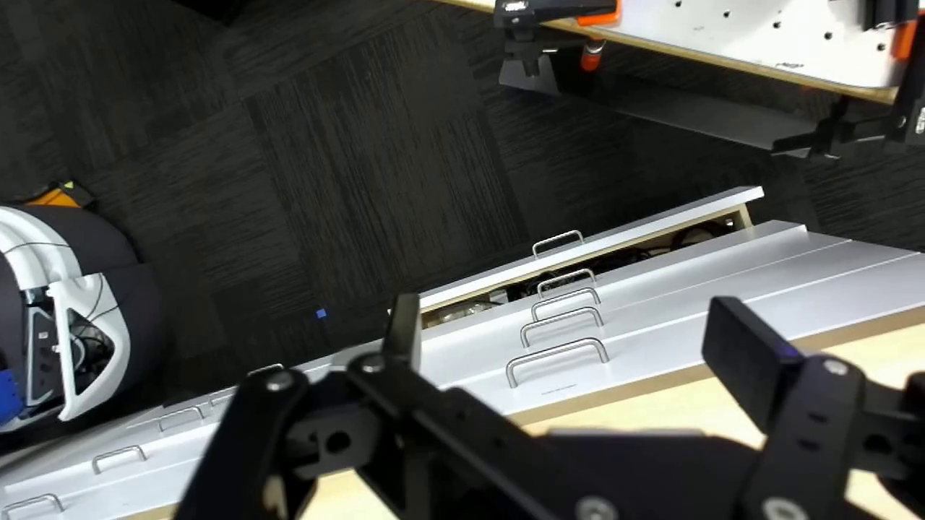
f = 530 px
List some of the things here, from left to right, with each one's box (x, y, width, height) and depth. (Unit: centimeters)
- white drawer cabinet: [0, 188, 925, 332], 66.7 cm
- white perforated board: [598, 0, 306, 88], 41.7 cm

